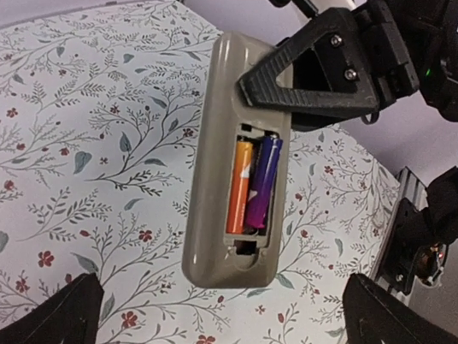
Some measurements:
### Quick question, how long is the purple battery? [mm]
roughly 44 mm

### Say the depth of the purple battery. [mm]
roughly 135 mm

